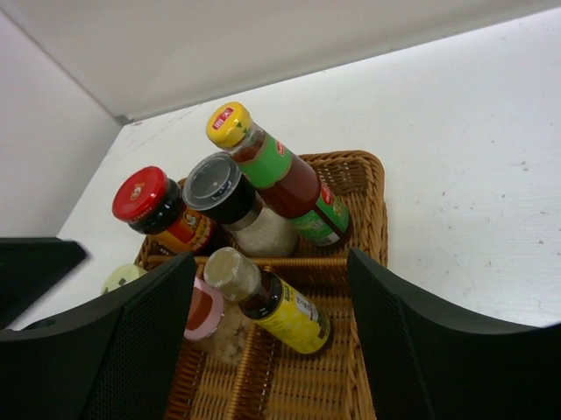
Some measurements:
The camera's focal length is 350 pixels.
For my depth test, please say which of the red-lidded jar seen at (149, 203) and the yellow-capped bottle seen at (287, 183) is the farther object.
the red-lidded jar

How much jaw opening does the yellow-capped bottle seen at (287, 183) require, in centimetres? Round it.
approx. 4cm

